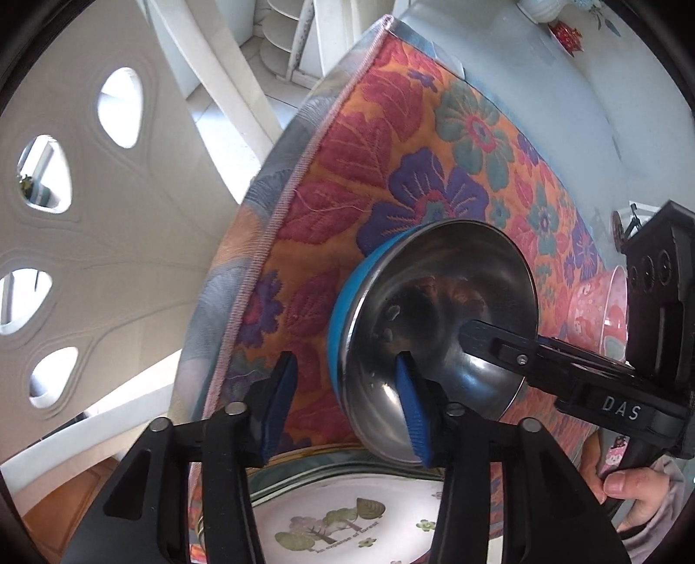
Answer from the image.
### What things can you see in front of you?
I can see a metal bowl, a plate with a leafy design, a floral cloth, a pale plastic chair, a pink cup and part of a person's hand.

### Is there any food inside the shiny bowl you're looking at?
No, it's empty.

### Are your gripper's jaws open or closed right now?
They are open.

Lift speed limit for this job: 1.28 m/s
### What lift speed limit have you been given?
1.28 m/s

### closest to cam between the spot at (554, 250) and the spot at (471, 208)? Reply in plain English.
That would be the spot at (471, 208).

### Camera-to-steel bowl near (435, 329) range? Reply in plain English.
The steel bowl near (435, 329) sits about 13.2 centimetres away.

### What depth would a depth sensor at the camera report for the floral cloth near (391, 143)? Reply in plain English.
14.5 centimetres or so.

